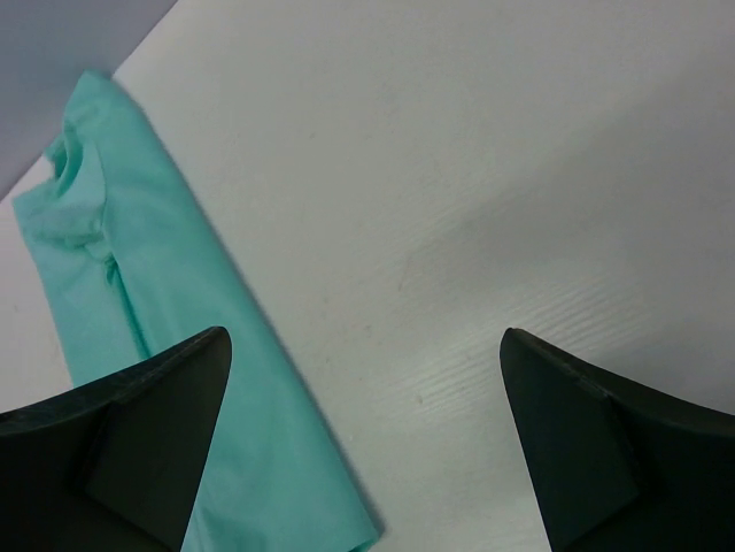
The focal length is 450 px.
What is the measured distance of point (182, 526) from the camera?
0.112 metres

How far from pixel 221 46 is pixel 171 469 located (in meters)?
0.416

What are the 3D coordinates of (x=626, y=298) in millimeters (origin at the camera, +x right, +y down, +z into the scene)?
(123, 11, 211)

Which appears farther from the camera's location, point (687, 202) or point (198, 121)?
point (198, 121)

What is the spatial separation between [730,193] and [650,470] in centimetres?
18.5

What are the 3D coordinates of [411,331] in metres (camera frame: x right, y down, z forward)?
(0.028, 0.034, 0.269)

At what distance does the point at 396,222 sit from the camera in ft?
0.941

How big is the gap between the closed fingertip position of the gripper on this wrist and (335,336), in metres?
0.151

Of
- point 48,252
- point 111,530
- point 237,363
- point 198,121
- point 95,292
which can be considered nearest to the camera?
point 111,530

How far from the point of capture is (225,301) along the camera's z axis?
358 millimetres

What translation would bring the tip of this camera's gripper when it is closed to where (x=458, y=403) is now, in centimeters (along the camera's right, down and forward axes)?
(5.4, 5.1, 9.8)

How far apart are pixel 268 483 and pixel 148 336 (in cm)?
18.4

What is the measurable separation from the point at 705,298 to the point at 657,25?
0.137m

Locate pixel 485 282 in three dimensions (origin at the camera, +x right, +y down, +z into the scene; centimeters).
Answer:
(6.6, 0.4, 25.0)

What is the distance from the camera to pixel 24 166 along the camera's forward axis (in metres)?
0.638

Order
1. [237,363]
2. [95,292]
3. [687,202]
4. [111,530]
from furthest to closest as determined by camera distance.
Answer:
1. [95,292]
2. [237,363]
3. [687,202]
4. [111,530]

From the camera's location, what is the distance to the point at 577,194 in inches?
9.08

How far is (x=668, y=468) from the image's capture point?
64 millimetres

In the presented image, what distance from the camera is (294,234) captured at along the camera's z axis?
33.2 cm

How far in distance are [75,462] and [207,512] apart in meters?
0.305

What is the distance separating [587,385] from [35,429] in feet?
0.322

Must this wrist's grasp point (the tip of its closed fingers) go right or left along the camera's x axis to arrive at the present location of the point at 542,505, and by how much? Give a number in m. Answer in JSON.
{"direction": "right", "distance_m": 0.047}

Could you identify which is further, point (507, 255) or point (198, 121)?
point (198, 121)

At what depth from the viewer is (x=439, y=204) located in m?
0.273

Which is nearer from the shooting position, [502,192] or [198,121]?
[502,192]

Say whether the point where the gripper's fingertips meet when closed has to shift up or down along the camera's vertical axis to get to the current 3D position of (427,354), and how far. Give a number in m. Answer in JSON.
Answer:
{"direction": "down", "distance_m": 0.028}

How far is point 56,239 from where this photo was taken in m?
0.518
